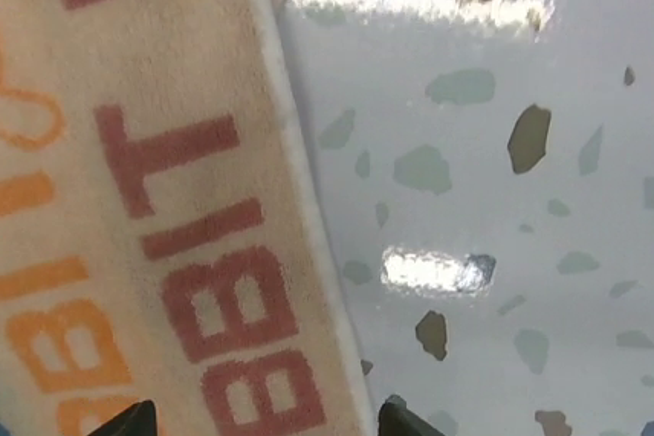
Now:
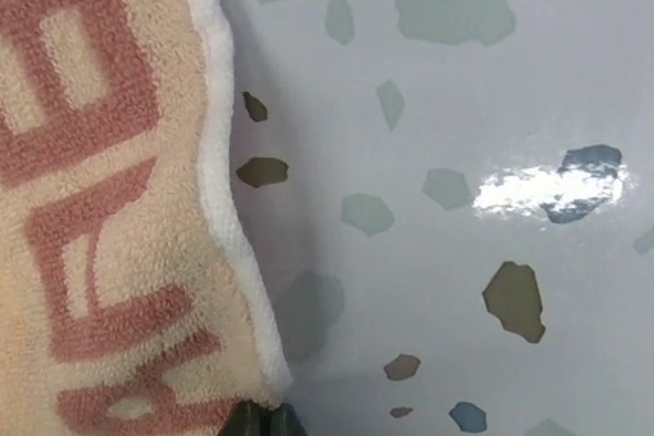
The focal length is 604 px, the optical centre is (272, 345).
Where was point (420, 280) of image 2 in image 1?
[381, 315]
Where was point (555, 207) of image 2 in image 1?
[460, 284]
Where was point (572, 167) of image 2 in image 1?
[471, 264]
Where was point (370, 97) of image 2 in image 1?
[372, 208]
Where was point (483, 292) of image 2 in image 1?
[415, 327]
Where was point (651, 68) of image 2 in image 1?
[513, 221]
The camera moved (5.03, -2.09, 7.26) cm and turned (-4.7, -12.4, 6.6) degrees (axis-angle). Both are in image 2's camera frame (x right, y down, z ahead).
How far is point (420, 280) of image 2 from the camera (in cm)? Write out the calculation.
Same point in image 1: (381, 315)
Lens distortion: small
With the camera's turn undone = (381, 315) rotated by (4.7, 12.4, -6.6) degrees = (518, 240)
Shift in x = 518 − 420 = 98 px
Pixels from centre = 518 − 272 = 246 px
Depth = (focal length × move right − pixels from centre × move ahead) / shift = (604 × 5.03 − 246 × 7.26) / 98 = (3038.12 − 1785.96) / 98 = 1252.16 / 98 = 12.8 cm
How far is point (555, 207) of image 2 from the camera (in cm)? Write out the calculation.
Same point in image 1: (460, 284)
Lens distortion: small
With the camera's turn undone = (460, 284) rotated by (4.7, 12.4, -6.6) degrees = (607, 193)
Shift in x = 607 − 555 = 52 px
Pixels from centre = 607 − 272 = 335 px
Depth = (focal length × move right − pixels from centre × move ahead) / shift = (604 × 5.03 − 335 × 7.26) / 52 = (3038.12 − 2432.1) / 52 = 606.02 / 52 = 11.7 cm
